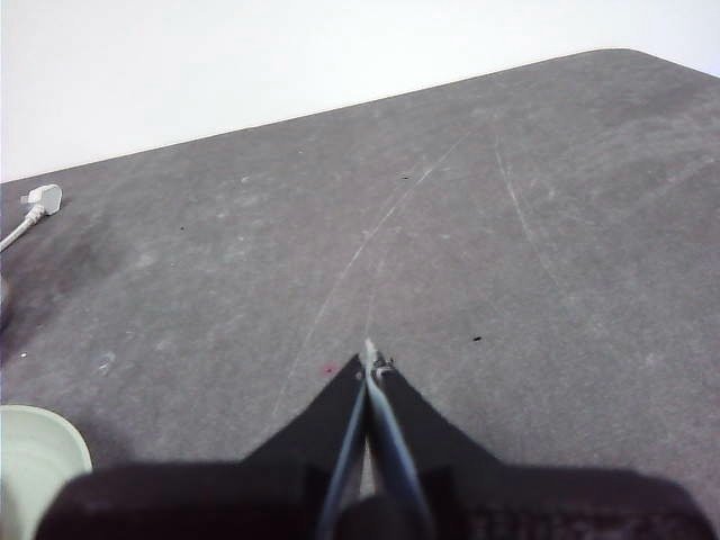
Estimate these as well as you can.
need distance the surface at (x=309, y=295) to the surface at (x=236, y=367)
Somewhere around 7.7cm.
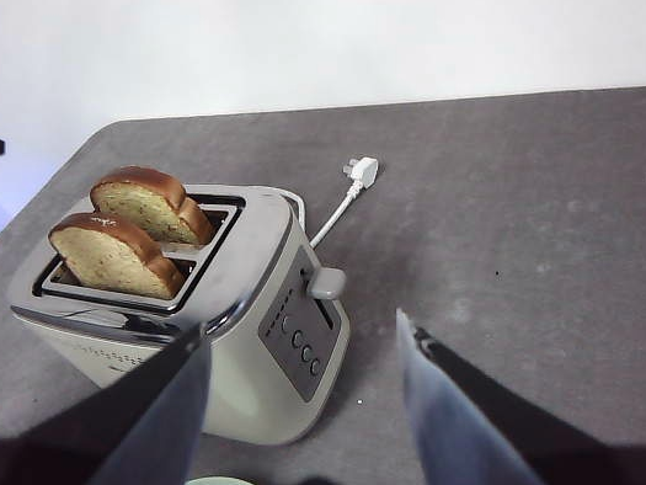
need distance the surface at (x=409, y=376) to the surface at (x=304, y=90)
Somewhere around 77.7cm.
